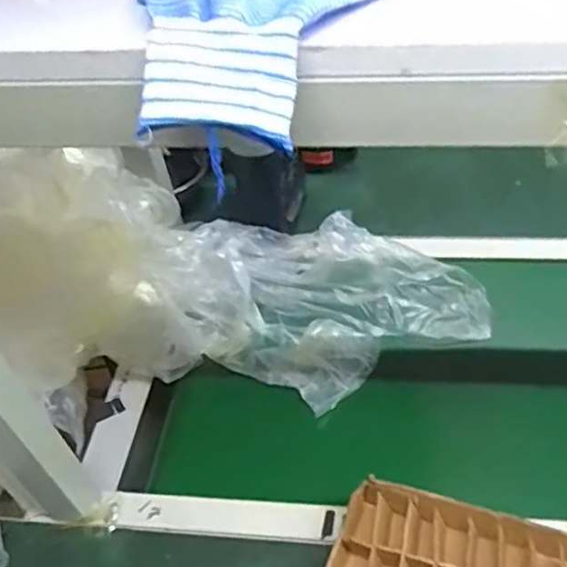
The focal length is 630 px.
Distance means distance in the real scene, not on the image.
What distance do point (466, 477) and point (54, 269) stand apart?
23.37 inches

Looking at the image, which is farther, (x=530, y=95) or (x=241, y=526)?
(x=241, y=526)

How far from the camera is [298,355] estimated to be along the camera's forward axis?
0.830 meters

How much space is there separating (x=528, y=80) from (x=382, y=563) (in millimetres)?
480

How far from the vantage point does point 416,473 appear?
0.803m

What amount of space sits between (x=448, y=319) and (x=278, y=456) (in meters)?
0.294

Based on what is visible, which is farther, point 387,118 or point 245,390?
point 245,390

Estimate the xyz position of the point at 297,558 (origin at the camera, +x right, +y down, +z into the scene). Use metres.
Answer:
(0.015, 0.281, 0.626)

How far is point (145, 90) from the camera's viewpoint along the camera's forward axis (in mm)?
324

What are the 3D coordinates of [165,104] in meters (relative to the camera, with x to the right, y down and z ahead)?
(-0.057, -0.087, 0.325)

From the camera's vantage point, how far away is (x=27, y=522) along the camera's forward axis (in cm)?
70.8

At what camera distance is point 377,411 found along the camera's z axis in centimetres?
79.8

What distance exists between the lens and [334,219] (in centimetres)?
88.9

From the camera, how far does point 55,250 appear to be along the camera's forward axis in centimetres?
82.4

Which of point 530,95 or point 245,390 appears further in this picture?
point 245,390

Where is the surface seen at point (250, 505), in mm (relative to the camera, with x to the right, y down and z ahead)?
(-38, 250, 698)

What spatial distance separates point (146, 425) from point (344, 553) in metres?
0.375

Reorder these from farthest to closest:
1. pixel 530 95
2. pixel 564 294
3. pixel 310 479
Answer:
pixel 564 294 → pixel 310 479 → pixel 530 95

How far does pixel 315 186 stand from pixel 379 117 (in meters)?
0.817

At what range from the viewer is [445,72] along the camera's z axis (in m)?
0.321

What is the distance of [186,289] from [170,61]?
0.590 metres

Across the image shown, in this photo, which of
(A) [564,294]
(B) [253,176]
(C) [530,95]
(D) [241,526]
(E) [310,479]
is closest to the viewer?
(C) [530,95]

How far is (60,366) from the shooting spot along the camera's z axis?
0.812m
